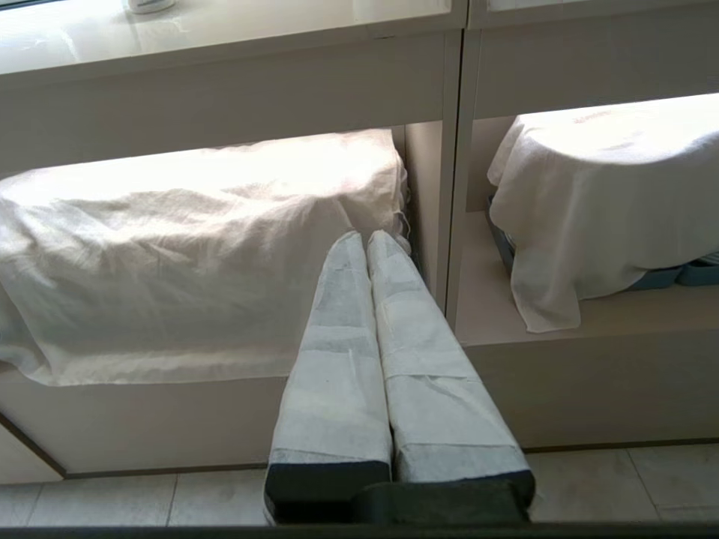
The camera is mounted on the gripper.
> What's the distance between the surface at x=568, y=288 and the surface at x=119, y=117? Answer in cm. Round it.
Around 67 cm.
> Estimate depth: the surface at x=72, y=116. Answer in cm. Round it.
Around 48 cm.
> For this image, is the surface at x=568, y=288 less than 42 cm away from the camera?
No.
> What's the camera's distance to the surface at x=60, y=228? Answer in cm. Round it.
Around 78 cm.
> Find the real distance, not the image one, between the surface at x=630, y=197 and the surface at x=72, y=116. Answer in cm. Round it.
Around 72 cm.
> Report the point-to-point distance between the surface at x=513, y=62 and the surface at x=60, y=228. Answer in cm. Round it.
Around 73 cm.
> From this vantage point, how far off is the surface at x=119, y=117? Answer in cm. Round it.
Around 48 cm.
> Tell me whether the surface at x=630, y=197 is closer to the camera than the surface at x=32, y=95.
No.
